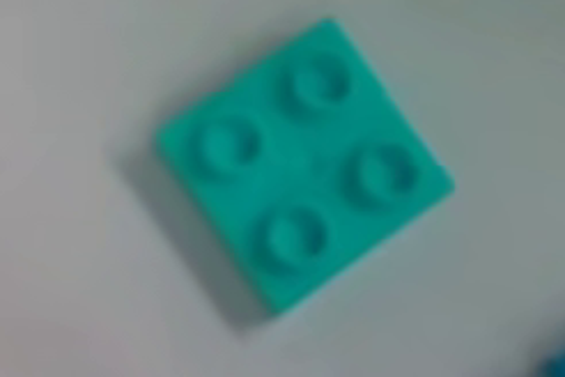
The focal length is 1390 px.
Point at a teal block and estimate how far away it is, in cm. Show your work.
Pixel: (302, 164)
Opposite edges: (214, 226), (389, 100)
Size in the image = √((389 - 214)² + (226 - 100)²) = 216 px
True size ≈ 3.1 cm
Distance = focal length · true size / size in the image = 1390 · 3.1 / 216 = 19.9 cm
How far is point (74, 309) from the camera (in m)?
0.196
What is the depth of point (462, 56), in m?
0.217
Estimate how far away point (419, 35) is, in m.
0.217
